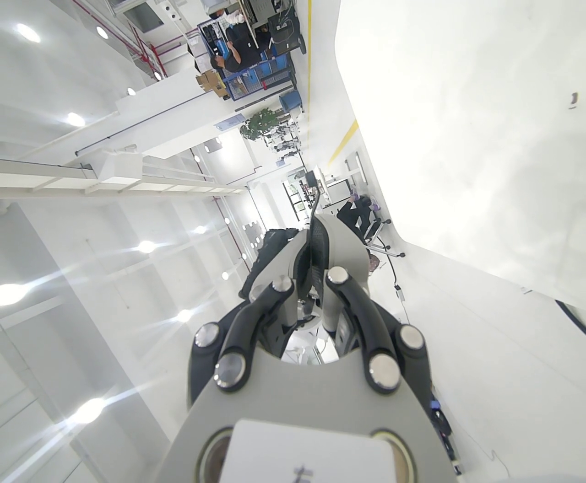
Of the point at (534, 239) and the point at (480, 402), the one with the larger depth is the point at (480, 402).
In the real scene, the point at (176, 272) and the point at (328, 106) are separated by 5.15 m, point to point.
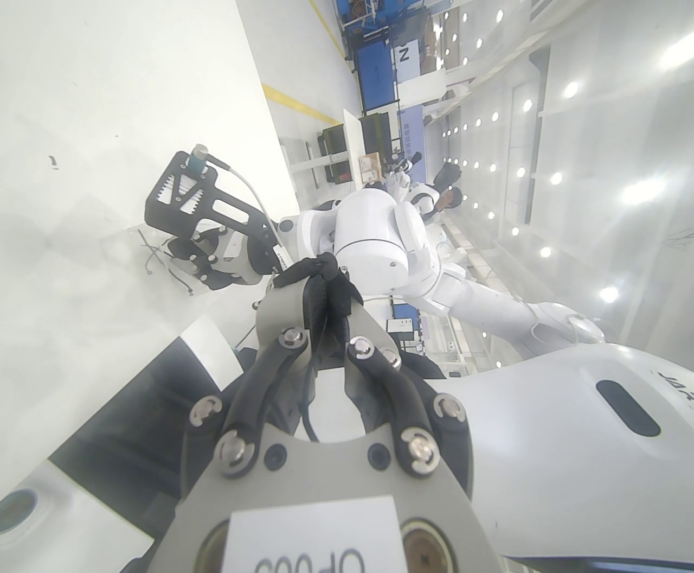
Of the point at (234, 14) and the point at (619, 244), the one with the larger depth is the point at (619, 244).
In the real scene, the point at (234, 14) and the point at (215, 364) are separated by 0.87 m, point to point.
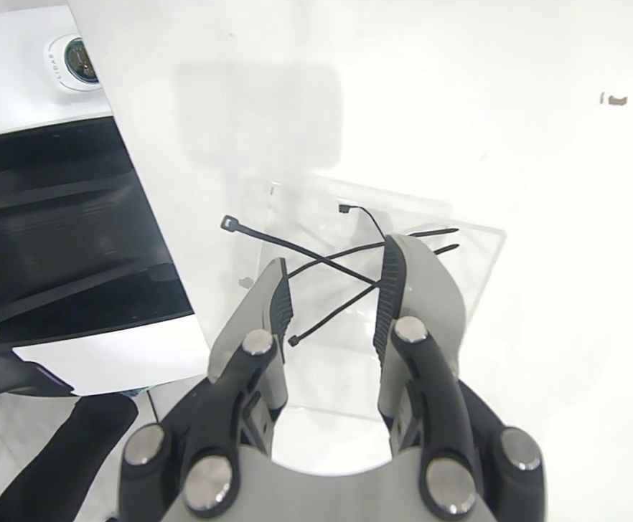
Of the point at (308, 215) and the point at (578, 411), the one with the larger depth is the point at (578, 411).
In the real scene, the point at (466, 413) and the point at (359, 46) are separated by 0.14 m, point to point.
